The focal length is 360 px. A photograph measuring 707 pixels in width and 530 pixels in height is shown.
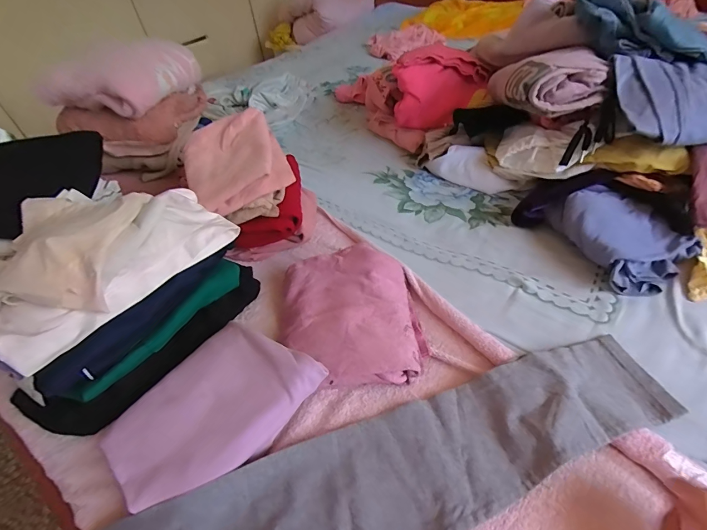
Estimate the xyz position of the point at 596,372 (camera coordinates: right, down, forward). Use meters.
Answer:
(0.291, 0.128, 0.434)

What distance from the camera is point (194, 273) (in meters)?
0.496

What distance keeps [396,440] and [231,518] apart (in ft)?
0.597

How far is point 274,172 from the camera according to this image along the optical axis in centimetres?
55.2

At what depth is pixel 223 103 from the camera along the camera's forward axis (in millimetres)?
1213

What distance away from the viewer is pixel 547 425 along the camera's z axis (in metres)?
0.372

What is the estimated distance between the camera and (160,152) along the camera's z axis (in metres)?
0.773

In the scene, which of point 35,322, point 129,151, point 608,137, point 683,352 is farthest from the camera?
point 129,151

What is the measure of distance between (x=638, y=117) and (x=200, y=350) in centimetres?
72.8

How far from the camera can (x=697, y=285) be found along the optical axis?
514mm

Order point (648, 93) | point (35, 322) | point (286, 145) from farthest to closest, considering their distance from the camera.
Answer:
point (286, 145) → point (648, 93) → point (35, 322)

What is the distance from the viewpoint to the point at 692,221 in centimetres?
54.2

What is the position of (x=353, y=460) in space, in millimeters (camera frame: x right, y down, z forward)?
(0, 203, 377)

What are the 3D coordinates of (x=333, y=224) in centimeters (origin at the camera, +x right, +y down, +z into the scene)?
(-3.9, -7.9, 71.1)

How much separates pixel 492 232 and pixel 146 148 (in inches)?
29.89

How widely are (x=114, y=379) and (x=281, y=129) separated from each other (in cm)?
84.7

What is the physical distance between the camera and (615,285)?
515 mm

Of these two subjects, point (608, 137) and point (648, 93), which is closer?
point (648, 93)

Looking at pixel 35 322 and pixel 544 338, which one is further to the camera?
pixel 544 338

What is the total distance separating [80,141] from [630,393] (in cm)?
90.4

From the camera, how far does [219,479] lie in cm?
36.4

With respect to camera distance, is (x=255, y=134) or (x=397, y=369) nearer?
(x=397, y=369)

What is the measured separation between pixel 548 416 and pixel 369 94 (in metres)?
0.857
